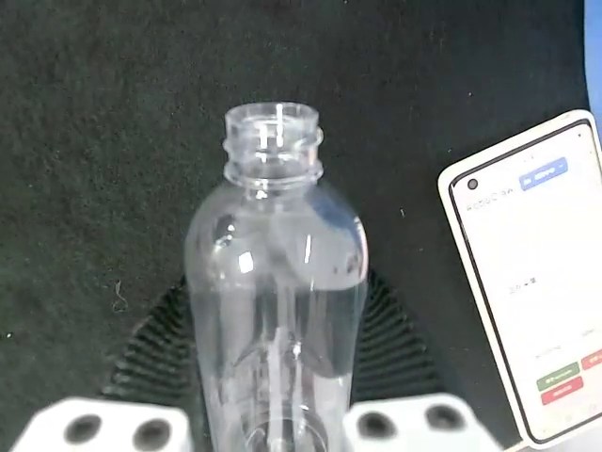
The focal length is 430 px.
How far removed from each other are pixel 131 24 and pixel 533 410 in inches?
10.16

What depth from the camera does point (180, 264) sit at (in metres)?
0.190

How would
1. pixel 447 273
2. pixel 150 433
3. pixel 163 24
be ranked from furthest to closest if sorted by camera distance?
pixel 447 273
pixel 163 24
pixel 150 433

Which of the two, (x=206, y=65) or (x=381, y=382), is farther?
(x=206, y=65)

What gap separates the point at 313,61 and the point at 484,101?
0.077 meters

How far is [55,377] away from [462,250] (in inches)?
7.66

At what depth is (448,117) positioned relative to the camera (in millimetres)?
187

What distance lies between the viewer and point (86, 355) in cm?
19.3

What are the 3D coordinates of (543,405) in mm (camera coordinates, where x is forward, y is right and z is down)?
(217, 126, 94)

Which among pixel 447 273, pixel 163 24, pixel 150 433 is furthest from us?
pixel 447 273

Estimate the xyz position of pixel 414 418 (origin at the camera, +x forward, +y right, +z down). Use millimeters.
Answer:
(77, 21, 35)

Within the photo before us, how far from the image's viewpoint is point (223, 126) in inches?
7.03

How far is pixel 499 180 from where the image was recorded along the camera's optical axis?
7.59 inches

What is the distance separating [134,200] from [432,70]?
138 millimetres

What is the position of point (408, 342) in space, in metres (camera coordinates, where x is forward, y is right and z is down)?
(0.097, 0.026, 0.027)

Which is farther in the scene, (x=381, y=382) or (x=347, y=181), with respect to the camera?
(x=347, y=181)

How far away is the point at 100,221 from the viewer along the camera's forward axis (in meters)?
0.182

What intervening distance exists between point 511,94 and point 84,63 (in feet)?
0.588

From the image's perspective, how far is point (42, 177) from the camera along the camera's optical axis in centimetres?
17.6

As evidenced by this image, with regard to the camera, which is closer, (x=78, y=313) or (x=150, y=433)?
(x=150, y=433)

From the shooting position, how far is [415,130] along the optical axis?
0.614 feet

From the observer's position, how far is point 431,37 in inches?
7.09

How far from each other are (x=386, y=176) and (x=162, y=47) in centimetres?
10.7
